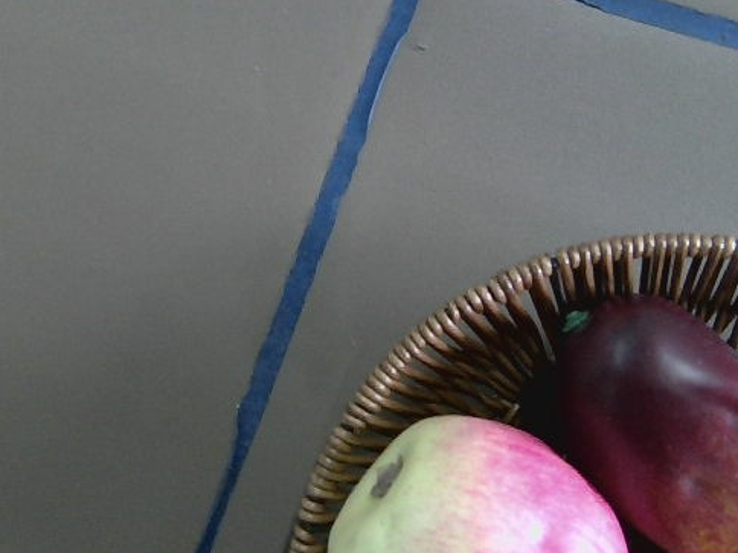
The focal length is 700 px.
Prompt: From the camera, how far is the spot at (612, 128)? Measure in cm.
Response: 25.5 cm

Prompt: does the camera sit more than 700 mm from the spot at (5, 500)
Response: Nope

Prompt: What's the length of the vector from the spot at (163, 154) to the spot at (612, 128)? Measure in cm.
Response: 17.3 cm

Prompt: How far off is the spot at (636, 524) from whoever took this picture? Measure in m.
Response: 0.200 m

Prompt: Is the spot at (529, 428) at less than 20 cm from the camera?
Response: Nope

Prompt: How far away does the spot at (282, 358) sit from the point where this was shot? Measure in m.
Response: 0.272 m

